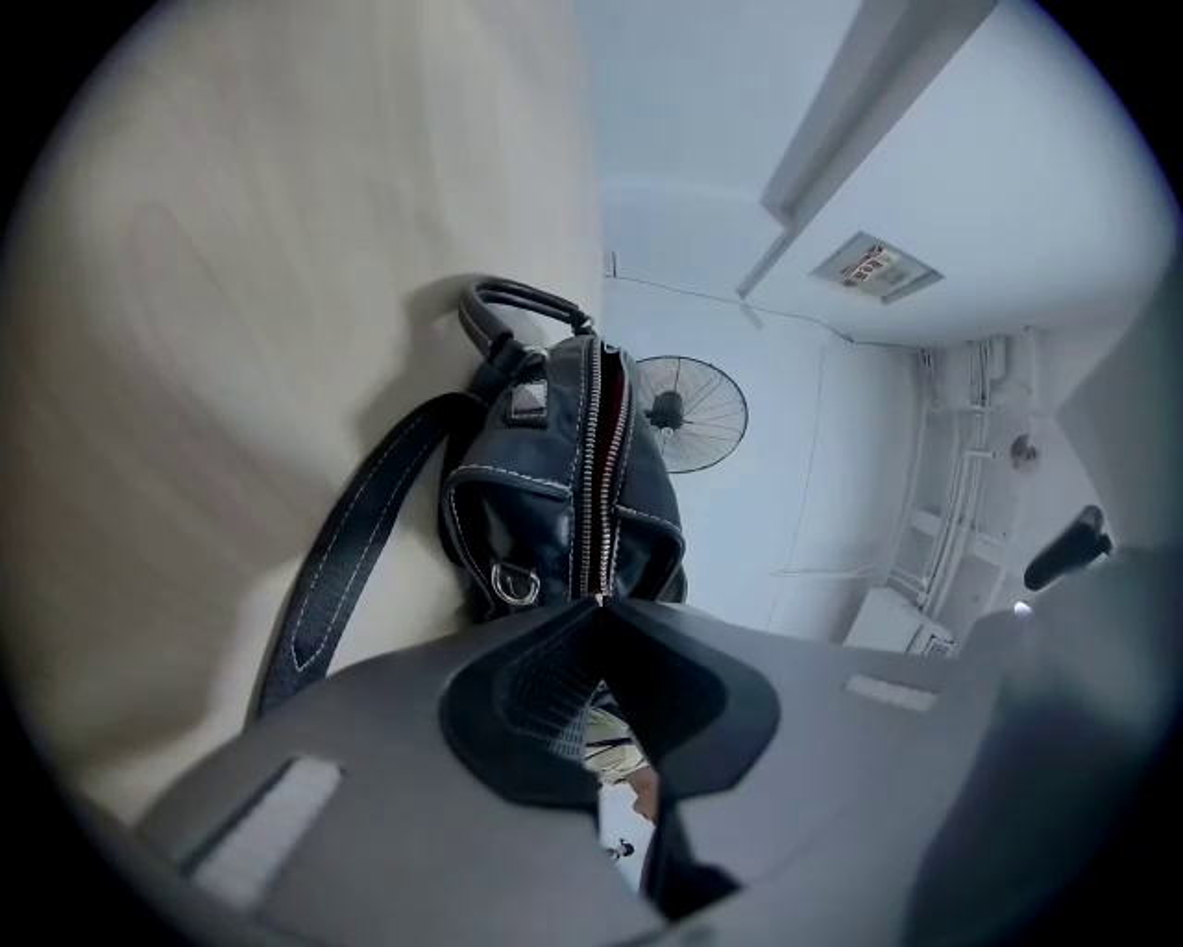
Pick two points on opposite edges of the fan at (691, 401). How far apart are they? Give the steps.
Physical size ≈ 55.1 cm
Edge pixels: (672, 357), (717, 460)
Apparent size = √((717 - 672)² + (460 - 357)²) = 112 px
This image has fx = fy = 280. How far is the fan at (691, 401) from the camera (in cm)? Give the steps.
Depth = focal length · physical size / apparent size = 280 · 55.1 / 112 = 137.8 cm
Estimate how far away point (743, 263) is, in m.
1.096
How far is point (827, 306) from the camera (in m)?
1.182
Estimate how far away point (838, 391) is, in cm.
145.4
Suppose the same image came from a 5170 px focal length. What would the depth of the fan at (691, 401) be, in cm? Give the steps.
Depth = focal length · physical size / apparent size = 5170 · 55.1 / 112 = 2543.5 cm
